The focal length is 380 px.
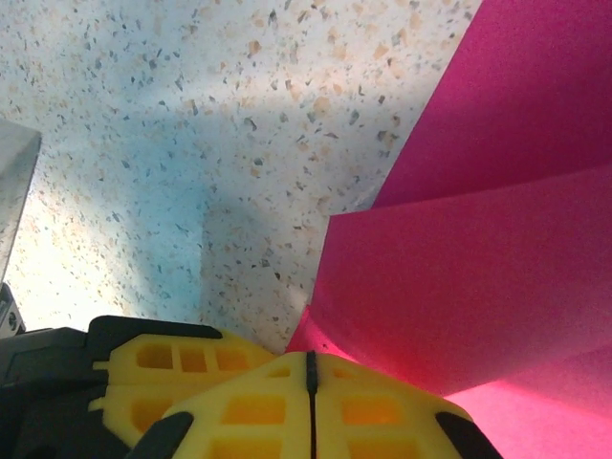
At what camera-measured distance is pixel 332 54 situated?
0.086 m

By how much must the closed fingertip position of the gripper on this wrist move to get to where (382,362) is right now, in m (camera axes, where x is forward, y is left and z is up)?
(0.010, -0.020, -0.001)

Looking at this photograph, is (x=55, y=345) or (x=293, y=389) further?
(x=55, y=345)

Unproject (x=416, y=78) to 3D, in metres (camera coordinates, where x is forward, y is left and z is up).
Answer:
(0.079, -0.023, 0.033)

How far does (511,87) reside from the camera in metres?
0.070

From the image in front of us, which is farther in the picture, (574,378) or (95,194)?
(95,194)

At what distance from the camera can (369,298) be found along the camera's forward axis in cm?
9.9

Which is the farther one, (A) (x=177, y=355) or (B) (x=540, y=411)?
(A) (x=177, y=355)

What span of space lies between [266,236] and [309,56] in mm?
52

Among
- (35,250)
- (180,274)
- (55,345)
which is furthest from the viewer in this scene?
(35,250)

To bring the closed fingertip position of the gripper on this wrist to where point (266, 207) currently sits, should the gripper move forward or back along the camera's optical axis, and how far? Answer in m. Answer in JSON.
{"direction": "forward", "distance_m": 0.018}

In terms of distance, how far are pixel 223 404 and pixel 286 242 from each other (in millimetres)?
53

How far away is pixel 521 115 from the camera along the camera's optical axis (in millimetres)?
70

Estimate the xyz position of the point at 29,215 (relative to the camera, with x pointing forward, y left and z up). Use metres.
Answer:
(0.198, 0.149, 0.010)

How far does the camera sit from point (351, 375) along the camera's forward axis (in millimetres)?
77

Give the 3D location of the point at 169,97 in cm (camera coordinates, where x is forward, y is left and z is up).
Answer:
(11.7, 4.3, 4.3)

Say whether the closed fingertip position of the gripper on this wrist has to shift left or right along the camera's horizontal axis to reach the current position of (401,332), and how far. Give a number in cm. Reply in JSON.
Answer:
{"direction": "right", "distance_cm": 2.3}

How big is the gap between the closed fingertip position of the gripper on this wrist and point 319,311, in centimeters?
2.2

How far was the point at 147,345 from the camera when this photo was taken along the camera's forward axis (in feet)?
0.353

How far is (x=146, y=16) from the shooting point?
112 mm

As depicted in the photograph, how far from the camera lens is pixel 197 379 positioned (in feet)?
0.340

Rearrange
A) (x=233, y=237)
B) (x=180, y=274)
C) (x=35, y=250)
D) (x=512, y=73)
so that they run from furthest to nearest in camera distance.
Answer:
(x=35, y=250) → (x=180, y=274) → (x=233, y=237) → (x=512, y=73)

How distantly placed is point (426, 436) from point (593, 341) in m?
0.042

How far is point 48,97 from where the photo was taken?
153 mm

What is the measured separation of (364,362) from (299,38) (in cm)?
8.8

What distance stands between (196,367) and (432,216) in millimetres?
81

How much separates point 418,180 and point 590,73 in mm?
35
